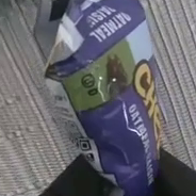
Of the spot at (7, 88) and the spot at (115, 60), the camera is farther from the spot at (7, 88).
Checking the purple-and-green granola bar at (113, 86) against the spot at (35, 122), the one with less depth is the purple-and-green granola bar at (113, 86).
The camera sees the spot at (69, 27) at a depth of 7cm.
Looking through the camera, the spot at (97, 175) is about 8cm away.
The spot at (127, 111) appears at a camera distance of 8cm.
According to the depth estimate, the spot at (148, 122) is 8cm from the camera.
